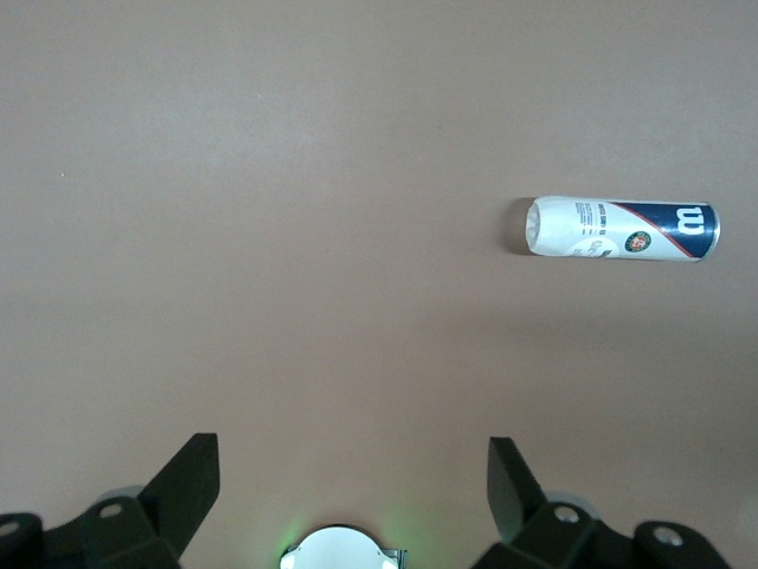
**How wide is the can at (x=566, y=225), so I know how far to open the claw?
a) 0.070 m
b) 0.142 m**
a

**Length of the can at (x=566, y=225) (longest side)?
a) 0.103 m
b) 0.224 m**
b

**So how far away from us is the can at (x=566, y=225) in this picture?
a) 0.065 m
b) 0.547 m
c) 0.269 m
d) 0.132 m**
b

